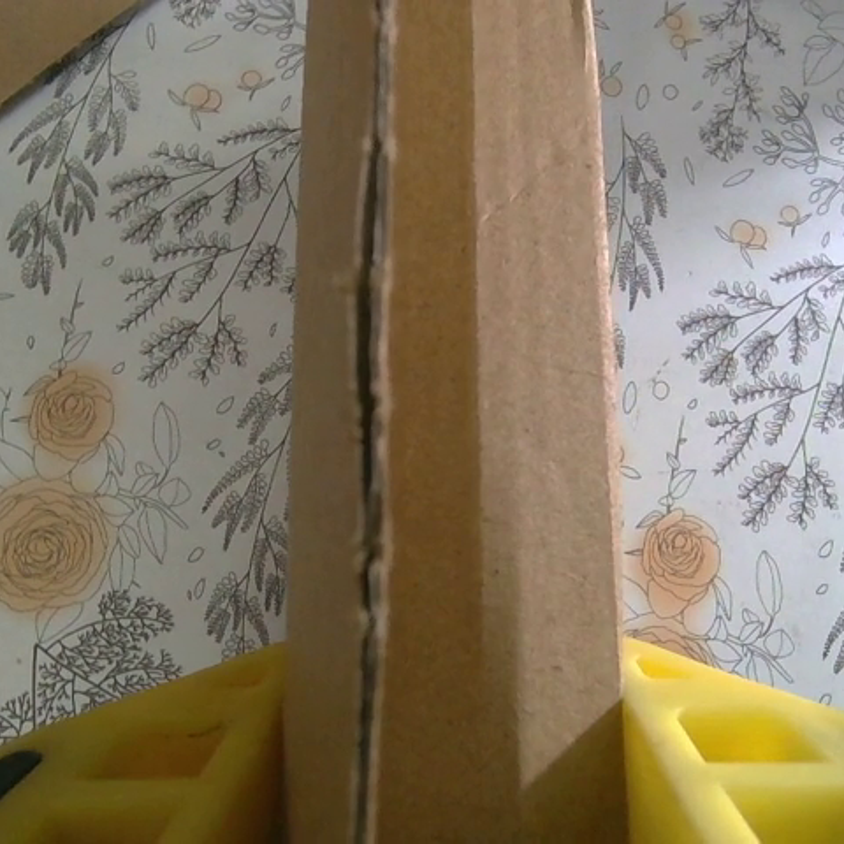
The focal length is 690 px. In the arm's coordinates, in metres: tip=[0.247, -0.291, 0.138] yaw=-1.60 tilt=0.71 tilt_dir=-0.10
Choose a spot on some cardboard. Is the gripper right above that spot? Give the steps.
Cardboard: at (454, 598)
Where the gripper would land: (451, 673)
Error right in the image ≈ -0.001 m
Error up in the image ≈ 0.010 m
Image right, in the arm's axes = (cos(yaw), sin(yaw)) = (cos(-1.60), sin(-1.60)) = (-0.029, -1.000)
Image up, in the arm's axes = (-sin(yaw), cos(yaw)) = (1.000, -0.029)
Move = error right × image right + error up × image up = -0.001 × (-0.029, -1.000) + 0.010 × (1.000, -0.029) = (0.010, 0.001) m
Goal = tip + move = (0.247, -0.291) + (0.010, 0.001) = (0.257, -0.290) m
Distance to move = √(0.010² + 0.001²) = 0.010 m
Lined up (within 0.02 m)? 0.010 < 0.02, so yes
